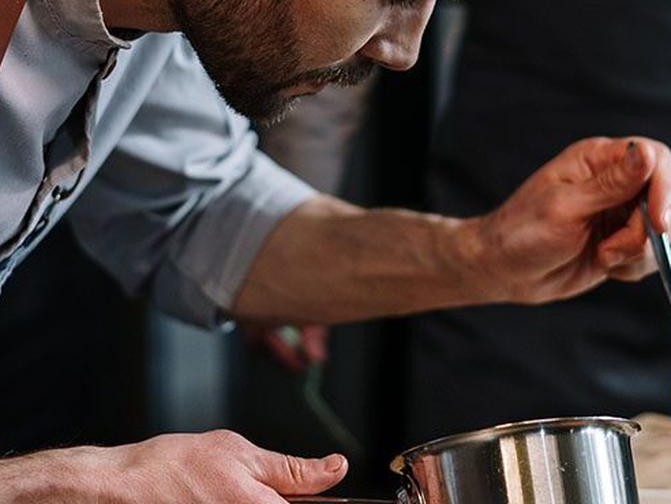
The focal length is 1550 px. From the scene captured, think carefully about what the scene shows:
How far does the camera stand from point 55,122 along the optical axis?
1.44 metres

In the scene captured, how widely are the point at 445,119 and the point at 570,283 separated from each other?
79 centimetres

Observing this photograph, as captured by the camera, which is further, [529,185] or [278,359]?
[278,359]

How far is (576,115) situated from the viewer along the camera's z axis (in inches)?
91.3

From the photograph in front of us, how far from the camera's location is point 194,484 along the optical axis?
1.17m

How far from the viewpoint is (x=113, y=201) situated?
1.80 meters

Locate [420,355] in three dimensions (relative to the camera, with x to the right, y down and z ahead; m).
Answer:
(0.13, 0.16, 2.44)

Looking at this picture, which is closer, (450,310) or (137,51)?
(137,51)

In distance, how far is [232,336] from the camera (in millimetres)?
3734

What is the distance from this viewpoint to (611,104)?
2.31 meters

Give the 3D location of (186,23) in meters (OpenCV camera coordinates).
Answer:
(-0.13, -0.20, 1.38)

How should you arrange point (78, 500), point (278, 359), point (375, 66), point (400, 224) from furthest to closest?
point (278, 359)
point (400, 224)
point (375, 66)
point (78, 500)

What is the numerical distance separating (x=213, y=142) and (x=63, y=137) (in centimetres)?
35

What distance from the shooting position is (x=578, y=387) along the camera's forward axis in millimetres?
2327

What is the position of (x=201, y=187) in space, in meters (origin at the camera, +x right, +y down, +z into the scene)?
(-0.16, -0.07, 1.81)

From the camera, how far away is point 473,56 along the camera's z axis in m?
2.39

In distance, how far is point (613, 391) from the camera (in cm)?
232

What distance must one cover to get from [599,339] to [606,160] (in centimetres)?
77

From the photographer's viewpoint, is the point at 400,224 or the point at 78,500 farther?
the point at 400,224

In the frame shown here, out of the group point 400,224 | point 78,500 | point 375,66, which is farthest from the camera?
point 400,224

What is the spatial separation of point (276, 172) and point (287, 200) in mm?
56

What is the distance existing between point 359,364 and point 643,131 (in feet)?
4.27

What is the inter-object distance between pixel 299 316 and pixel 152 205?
22 cm
